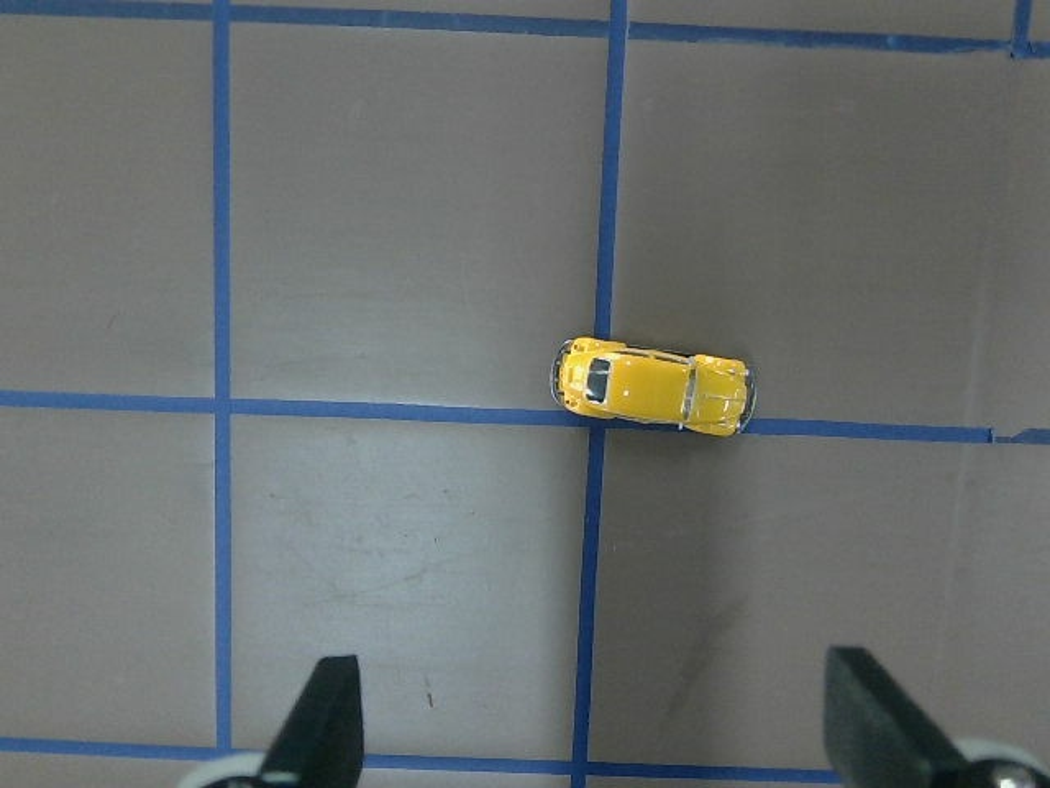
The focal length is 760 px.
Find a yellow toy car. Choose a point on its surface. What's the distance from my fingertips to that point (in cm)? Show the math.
Where the fingertips would meet: pixel (588, 670), depth ≈ 16.0 cm
Yellow toy car: pixel (602, 378), depth ≈ 45.3 cm
Forward = object depth - fingertip depth = 45.3 - 16.0 = 29.3 cm
Right of the fingertips ≈ 3.1 cm
Down from the fingertips ≈ -6.9 cm
Total distance = √(forward² + right² + down²) = √(29.3² + 3.1² + (-6.9)²) = 30.3 cm
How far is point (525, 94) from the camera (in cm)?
46.6
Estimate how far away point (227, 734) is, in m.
0.517
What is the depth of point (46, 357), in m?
0.484
